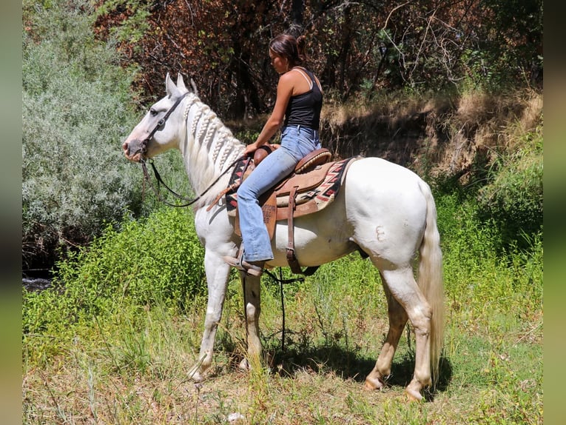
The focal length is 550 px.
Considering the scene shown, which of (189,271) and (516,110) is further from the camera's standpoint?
(516,110)

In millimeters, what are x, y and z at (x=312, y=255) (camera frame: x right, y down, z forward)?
(255, 373, 4746)

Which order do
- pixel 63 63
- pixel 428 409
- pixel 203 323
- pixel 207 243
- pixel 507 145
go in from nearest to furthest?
pixel 428 409 → pixel 207 243 → pixel 203 323 → pixel 507 145 → pixel 63 63

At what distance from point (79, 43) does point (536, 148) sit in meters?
11.1

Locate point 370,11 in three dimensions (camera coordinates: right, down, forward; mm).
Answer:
(2260, -5201, 14259)

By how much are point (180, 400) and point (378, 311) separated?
2.85 meters

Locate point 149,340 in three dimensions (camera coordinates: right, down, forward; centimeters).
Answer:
(-135, 130, 558)

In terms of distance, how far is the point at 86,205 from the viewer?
33.1 ft

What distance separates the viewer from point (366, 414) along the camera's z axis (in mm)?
4200

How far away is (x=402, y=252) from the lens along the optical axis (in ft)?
14.4

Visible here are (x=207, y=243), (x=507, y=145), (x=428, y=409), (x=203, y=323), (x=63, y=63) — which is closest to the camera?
(x=428, y=409)

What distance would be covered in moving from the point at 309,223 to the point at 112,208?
22.1 feet

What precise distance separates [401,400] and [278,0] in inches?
526

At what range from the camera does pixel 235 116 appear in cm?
1798

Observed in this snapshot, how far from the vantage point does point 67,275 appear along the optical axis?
23.7ft

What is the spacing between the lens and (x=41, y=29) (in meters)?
14.0

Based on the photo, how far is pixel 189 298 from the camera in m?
7.05

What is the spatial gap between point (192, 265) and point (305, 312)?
1.64 metres

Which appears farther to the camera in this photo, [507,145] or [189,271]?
[507,145]

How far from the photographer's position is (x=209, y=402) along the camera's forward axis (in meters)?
4.65

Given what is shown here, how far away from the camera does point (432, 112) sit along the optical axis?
12205mm

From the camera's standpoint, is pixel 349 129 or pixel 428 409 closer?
pixel 428 409

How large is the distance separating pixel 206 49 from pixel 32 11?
15.5ft
